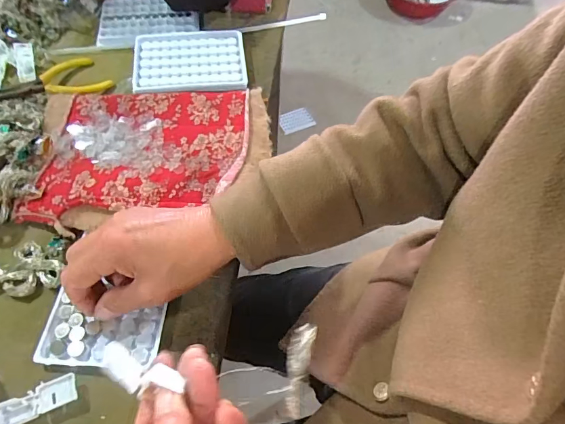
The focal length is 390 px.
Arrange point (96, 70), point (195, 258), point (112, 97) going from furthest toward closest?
1. point (96, 70)
2. point (112, 97)
3. point (195, 258)

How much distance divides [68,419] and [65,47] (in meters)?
0.438

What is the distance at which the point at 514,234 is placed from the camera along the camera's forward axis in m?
0.201

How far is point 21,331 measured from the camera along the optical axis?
12.37 inches

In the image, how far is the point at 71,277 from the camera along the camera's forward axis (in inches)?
11.03

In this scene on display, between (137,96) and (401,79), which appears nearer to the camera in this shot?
(137,96)

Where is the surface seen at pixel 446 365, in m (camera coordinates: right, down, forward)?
(0.093, 0.087, 0.222)

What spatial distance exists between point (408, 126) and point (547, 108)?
0.119m

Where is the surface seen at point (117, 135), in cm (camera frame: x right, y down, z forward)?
(-17.1, -8.0, 40.5)

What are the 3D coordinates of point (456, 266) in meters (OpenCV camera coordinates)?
(0.115, 0.036, 0.257)

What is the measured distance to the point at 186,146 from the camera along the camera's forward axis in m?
0.400

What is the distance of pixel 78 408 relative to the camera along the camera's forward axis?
0.287 metres

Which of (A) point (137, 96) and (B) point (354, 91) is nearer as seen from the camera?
(A) point (137, 96)

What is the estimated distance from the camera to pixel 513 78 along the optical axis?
0.236 meters

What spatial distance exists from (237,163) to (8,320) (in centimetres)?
23.5

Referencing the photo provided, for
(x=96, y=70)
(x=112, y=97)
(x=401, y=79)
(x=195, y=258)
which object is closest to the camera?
(x=195, y=258)

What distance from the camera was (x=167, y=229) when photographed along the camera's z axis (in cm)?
28.0

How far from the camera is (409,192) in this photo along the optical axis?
309mm

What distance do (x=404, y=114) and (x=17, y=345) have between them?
0.356 metres

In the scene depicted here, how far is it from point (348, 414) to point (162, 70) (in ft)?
1.351

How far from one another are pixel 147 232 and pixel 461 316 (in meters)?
0.213

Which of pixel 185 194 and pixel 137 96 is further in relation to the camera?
pixel 137 96

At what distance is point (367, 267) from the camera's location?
491 mm
